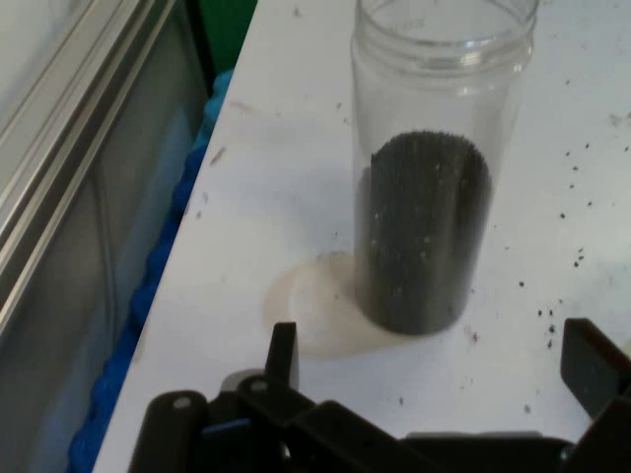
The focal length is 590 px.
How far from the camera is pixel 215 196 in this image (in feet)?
1.316

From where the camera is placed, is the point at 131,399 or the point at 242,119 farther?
the point at 242,119

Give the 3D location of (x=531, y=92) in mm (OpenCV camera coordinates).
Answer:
(159, -106, 442)

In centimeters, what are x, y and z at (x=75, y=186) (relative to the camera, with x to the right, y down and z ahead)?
(-19.2, -4.0, 48.0)

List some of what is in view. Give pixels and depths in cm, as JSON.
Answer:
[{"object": "jar", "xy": [429, 177], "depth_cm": 23.3}]

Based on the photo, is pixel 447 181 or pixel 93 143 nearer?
pixel 447 181

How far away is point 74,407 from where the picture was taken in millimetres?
648

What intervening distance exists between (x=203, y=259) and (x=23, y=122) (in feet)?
0.720

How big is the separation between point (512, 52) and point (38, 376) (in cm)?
54.7

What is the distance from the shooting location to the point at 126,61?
56.0 cm

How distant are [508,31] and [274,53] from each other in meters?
0.327

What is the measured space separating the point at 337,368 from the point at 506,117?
161 mm

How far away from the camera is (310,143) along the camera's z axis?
42.6cm

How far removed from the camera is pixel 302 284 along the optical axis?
0.352 metres

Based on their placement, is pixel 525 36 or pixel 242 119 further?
pixel 242 119

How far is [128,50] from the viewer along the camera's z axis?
0.559 meters

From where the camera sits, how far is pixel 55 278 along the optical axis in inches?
23.36

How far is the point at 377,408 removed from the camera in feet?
0.988
